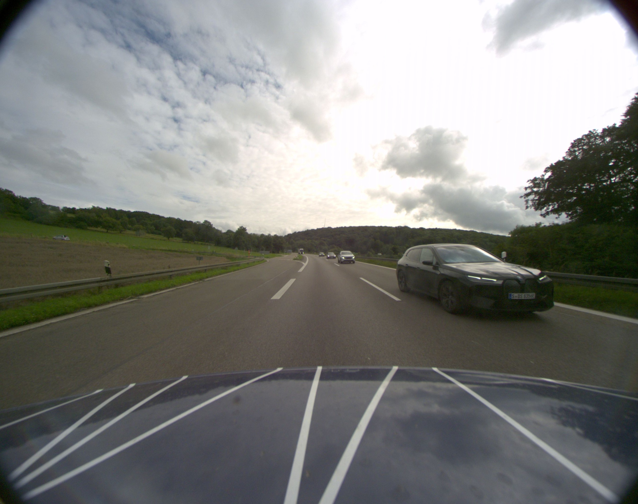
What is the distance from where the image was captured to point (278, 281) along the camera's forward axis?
13228mm

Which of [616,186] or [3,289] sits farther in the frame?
[616,186]

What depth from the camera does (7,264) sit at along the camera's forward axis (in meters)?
21.8

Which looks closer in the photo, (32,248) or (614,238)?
(614,238)

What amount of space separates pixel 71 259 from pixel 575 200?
269ft

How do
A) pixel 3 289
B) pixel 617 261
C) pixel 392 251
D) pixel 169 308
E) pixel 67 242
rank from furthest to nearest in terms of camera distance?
1. pixel 67 242
2. pixel 617 261
3. pixel 3 289
4. pixel 392 251
5. pixel 169 308

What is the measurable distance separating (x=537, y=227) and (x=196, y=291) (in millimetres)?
56471

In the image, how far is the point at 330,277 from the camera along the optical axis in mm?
14269

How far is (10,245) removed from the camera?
111ft

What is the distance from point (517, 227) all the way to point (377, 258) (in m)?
41.5

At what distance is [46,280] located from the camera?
52.3ft

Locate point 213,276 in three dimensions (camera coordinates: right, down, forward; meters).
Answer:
(-7.16, 1.46, 15.02)

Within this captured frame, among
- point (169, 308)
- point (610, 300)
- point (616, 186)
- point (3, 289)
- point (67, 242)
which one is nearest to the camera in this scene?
point (610, 300)

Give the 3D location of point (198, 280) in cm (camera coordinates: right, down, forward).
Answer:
(-703, 151, 1288)

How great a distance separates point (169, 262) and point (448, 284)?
39.3 metres

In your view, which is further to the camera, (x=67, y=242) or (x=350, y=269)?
(x=67, y=242)

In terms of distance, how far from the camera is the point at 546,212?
50051mm

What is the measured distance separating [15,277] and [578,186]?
78.3 meters

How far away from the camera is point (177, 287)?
10.9 m

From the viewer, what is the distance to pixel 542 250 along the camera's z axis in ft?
135

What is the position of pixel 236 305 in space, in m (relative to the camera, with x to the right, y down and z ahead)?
(-2.78, 1.68, 7.46)

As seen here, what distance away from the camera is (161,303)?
306 inches

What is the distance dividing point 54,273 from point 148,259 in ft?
65.0
